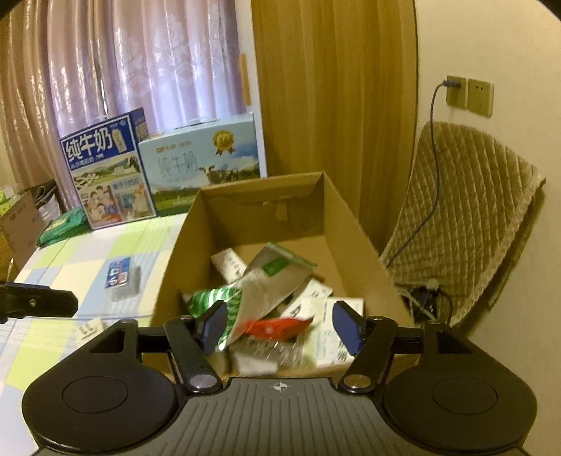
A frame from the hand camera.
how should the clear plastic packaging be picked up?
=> Gently, with a light pinch.
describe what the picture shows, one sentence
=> A black gripper faces an open cardboard box holding mixed packaging, with more cartons on a white table to the left and curtains and a wooden panel behind.
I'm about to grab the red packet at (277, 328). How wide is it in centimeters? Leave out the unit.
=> 2.5
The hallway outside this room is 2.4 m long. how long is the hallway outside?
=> The hallway is 2.4 m long.
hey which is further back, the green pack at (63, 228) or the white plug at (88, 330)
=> green pack
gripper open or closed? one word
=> Open
